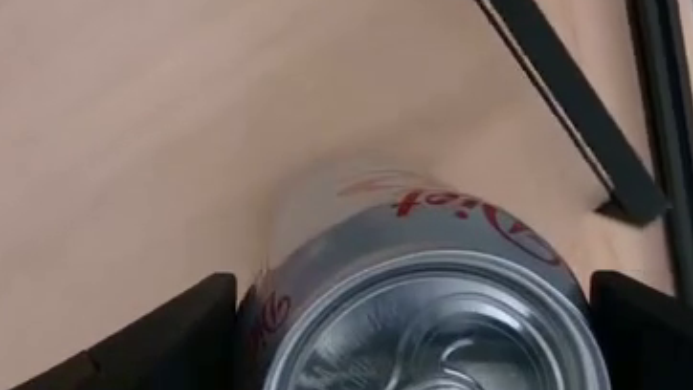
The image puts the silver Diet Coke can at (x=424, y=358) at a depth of 9.0 cm.
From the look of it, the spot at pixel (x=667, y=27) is 34.5 cm from the camera.
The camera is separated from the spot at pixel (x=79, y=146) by 20.3 cm.
